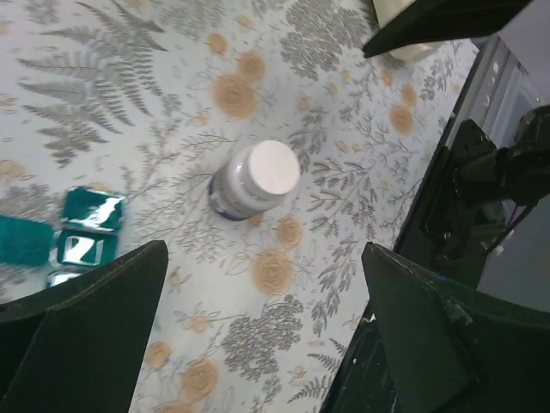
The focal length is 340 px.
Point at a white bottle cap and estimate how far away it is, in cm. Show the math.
Pixel: (271, 163)
Endpoints: (261, 143), (285, 192)
Apparent span = √((285 - 261)² + (192 - 143)²) = 55 px
Actual span ≈ 3.7 cm
Distance = focal length × actual span / apparent span = 340 × 3.7 / 55 = 22.9 cm
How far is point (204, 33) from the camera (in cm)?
32.4
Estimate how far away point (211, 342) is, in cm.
27.5
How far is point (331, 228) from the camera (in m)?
0.345
